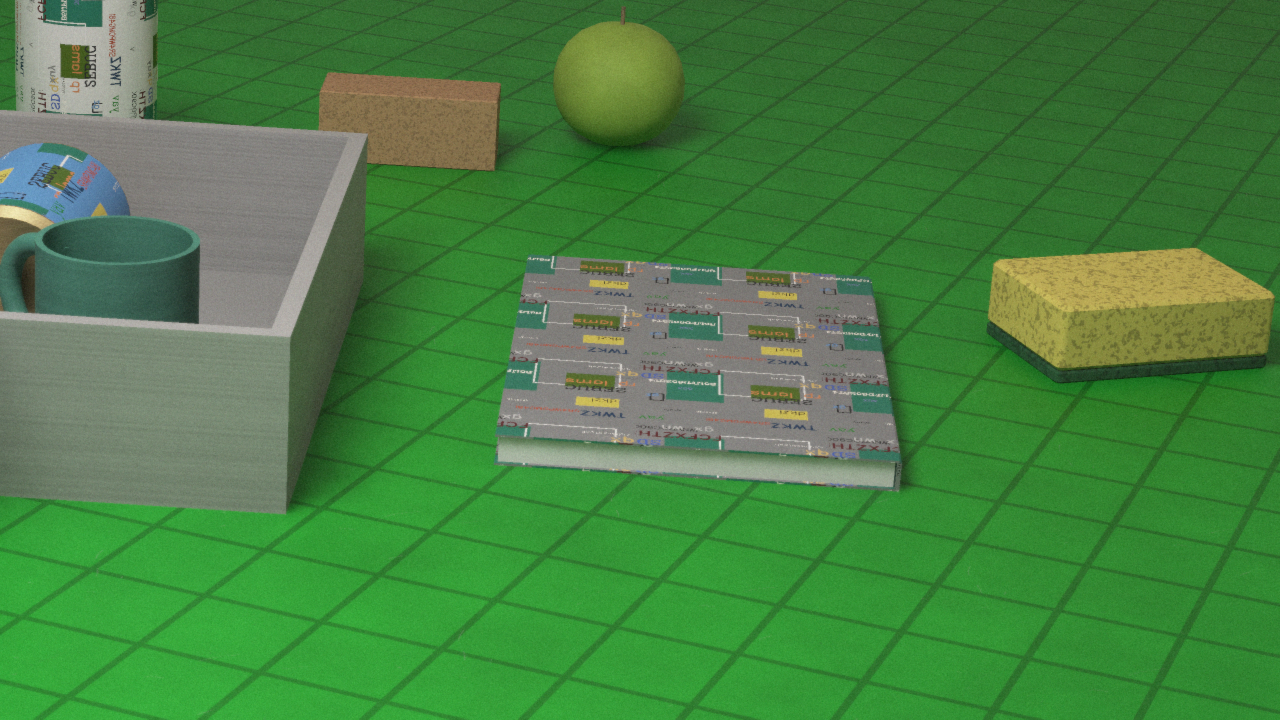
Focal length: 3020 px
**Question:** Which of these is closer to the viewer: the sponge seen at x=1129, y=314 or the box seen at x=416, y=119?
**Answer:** the sponge

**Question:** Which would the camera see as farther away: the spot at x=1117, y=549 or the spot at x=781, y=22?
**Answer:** the spot at x=781, y=22

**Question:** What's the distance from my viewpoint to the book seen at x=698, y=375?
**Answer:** 4.4 ft

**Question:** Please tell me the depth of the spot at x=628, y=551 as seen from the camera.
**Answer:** 3.9 ft

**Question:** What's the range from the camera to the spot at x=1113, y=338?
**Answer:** 4.6 ft

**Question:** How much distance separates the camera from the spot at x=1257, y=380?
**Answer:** 4.7 ft

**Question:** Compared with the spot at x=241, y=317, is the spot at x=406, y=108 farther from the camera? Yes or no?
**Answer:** yes

